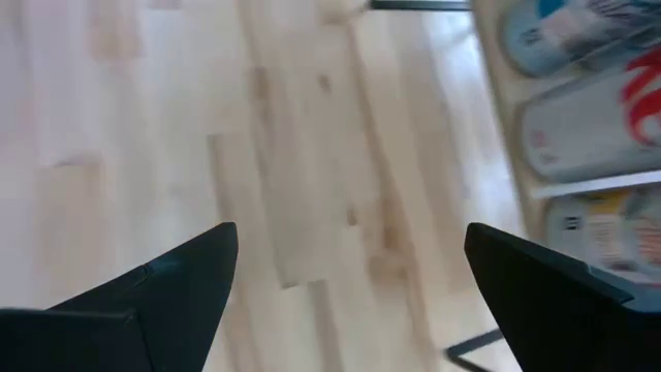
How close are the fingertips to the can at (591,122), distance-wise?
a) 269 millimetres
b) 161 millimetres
b
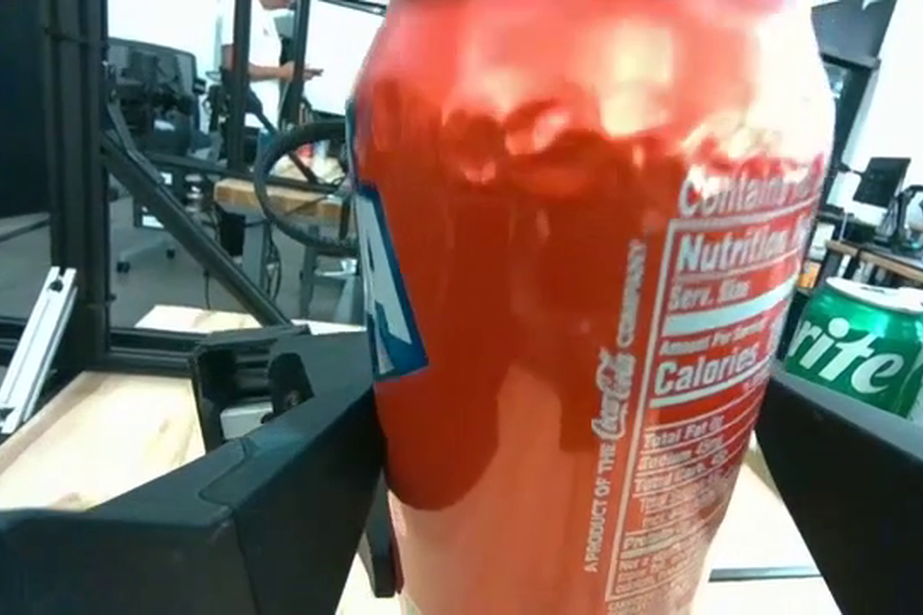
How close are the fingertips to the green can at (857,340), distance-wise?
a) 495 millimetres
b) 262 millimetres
b
